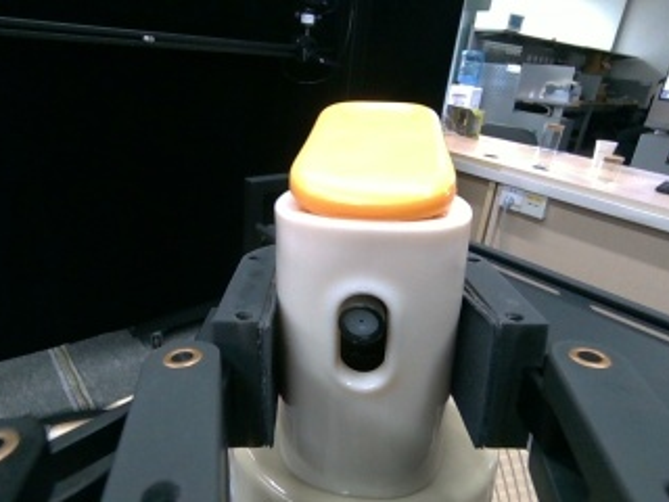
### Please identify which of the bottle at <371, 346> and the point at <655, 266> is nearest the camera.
the bottle at <371, 346>

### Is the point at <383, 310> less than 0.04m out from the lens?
nope

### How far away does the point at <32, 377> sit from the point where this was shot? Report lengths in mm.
1386mm

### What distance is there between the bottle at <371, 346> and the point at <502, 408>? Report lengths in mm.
24mm

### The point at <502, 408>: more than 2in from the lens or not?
yep

